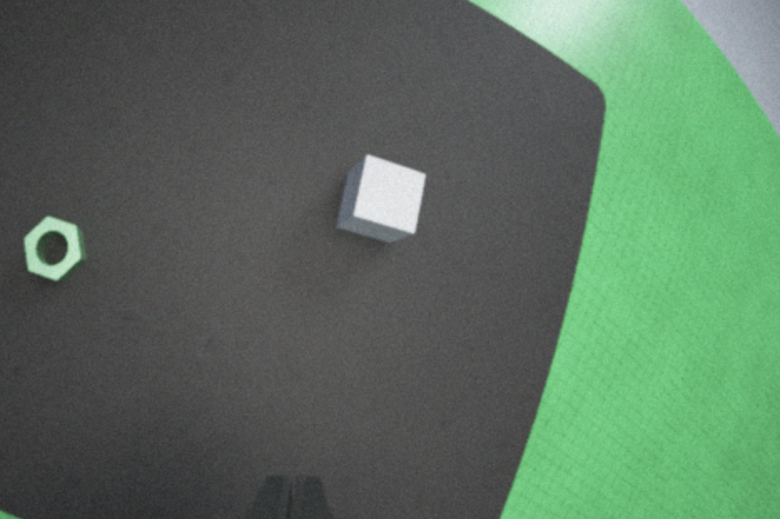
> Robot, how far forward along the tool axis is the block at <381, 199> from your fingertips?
14.0 cm
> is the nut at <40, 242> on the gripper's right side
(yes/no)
No
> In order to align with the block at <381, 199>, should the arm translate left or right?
Right
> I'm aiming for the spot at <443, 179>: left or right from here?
Right
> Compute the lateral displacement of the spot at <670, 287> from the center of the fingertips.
25.8 cm to the right
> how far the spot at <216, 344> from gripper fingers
13.6 cm
